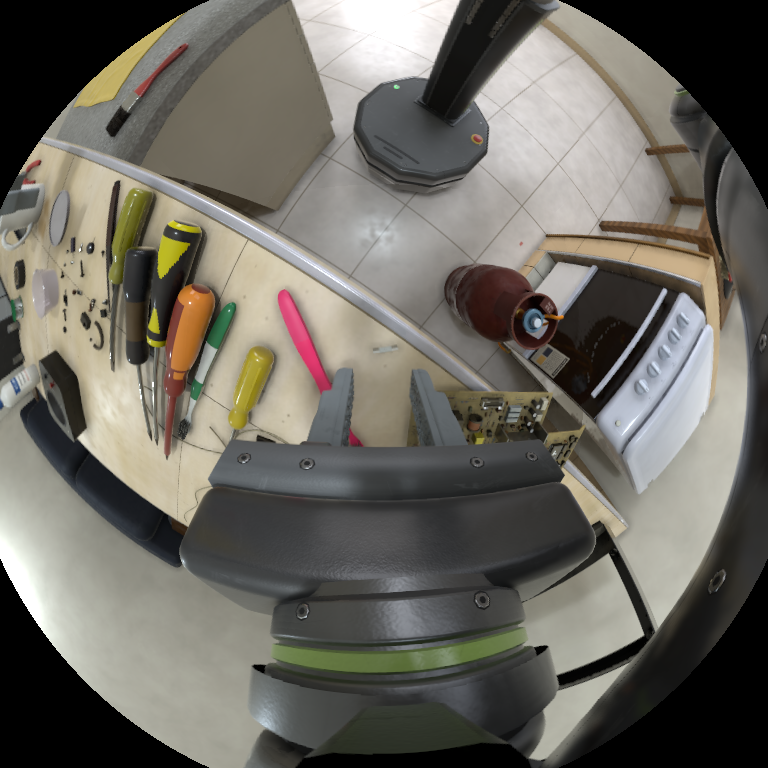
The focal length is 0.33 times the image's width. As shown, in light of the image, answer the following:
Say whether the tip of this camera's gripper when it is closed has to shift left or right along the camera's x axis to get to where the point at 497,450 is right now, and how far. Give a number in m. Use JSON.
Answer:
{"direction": "right", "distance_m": 0.038}

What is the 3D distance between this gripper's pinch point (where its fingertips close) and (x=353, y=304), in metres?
0.069

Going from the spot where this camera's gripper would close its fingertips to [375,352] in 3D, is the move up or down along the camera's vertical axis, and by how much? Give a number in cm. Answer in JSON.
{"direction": "up", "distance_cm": 2.4}

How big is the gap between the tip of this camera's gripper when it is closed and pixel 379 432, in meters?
0.098

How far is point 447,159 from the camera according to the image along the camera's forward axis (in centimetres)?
63.8

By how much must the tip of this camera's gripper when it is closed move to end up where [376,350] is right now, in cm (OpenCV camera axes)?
(-0.5, -2.6, 3.8)

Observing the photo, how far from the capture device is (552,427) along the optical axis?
1.296m

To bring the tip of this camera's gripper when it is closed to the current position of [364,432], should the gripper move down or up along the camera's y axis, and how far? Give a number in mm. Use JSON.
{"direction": "down", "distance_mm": 49}

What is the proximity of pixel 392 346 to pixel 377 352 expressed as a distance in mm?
13

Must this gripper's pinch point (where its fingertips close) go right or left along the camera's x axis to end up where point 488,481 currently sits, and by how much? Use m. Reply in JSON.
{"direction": "right", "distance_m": 0.031}

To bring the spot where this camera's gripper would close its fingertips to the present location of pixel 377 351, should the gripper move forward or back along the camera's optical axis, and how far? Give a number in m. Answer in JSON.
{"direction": "forward", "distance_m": 0.039}

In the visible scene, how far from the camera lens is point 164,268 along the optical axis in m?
0.129

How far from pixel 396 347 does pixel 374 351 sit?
0.059 ft

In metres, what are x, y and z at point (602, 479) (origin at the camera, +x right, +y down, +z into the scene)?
(1.075, 0.470, 0.861)

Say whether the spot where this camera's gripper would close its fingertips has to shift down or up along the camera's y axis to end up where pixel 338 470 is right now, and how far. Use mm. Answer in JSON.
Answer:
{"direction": "down", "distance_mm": 25}

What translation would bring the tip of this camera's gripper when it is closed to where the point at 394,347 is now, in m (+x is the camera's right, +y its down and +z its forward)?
(0.010, -0.028, 0.038)

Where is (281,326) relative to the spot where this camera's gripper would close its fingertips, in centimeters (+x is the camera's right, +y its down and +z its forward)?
(-8.3, -4.6, 2.9)

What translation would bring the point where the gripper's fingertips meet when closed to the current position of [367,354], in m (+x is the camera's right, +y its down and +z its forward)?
(-0.012, -0.023, 0.045)

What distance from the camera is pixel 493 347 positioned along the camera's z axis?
1.280m
